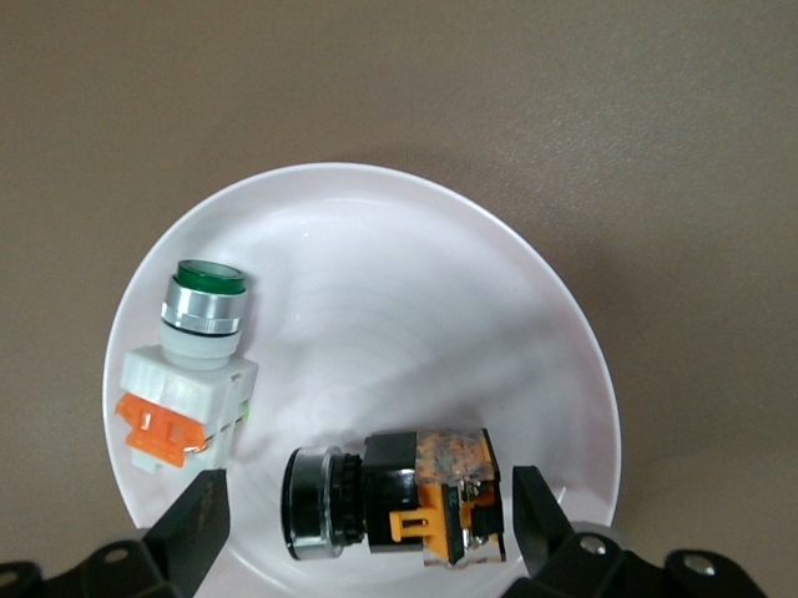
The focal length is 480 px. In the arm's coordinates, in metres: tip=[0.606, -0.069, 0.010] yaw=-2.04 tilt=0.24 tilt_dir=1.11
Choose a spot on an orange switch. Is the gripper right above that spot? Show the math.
Orange switch: pixel (393, 496)
Spot straight below the gripper: (370, 476)
Offset right in the image: about 0.013 m
Offset up in the image: about 0.002 m
Image right, in the arm's axes = (cos(yaw), sin(yaw)) = (cos(-2.04), sin(-2.04)) = (-0.452, -0.892)
Image up, in the arm's axes = (-sin(yaw), cos(yaw)) = (0.892, -0.452)
Move = offset right * image right + offset up * image up = 0.013 * (-0.452, -0.892) + 0.002 * (0.892, -0.452) = (-0.004, -0.013) m
New position = tip + move = (0.606, -0.069) + (-0.004, -0.013) = (0.602, -0.082) m
Distance to move = sqrt((-0.004)^2 + (-0.013)^2) = 0.014 m
Lined up (within 0.02 m)? 0.014 < 0.02, so yes
